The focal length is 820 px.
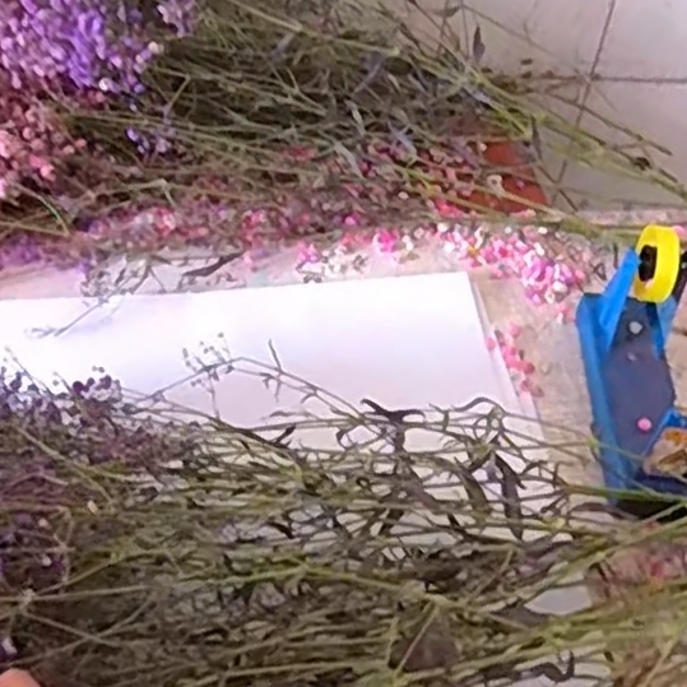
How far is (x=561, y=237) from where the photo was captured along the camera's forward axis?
0.827m

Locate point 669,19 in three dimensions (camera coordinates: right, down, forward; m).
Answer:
(0.406, -0.404, 1.008)

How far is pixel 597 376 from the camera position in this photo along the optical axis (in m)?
0.686

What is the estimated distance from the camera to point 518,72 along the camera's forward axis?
40.26 inches

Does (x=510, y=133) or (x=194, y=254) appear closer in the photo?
(x=194, y=254)

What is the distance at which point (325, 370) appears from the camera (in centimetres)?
71.2

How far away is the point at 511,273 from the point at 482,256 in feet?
0.110

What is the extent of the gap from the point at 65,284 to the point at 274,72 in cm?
27.1

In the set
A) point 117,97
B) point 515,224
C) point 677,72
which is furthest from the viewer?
point 677,72

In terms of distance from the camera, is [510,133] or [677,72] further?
[677,72]

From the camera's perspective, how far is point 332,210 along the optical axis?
800 millimetres

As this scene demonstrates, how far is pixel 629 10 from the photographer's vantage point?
992mm

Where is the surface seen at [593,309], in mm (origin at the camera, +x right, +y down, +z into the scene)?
(219, -31, 723)

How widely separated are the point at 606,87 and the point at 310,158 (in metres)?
0.489

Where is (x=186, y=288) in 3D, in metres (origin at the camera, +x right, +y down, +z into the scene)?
(-0.142, -0.051, 0.742)

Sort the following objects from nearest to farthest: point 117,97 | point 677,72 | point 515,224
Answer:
point 117,97, point 515,224, point 677,72

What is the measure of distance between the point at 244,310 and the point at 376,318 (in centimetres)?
12.0

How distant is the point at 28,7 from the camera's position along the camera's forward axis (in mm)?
683

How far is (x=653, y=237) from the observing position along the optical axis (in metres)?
0.631

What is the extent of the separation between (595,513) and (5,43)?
0.619m

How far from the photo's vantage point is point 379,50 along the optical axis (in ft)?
2.394

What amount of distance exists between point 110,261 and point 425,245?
300 millimetres

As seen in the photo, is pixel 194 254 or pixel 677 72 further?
pixel 677 72
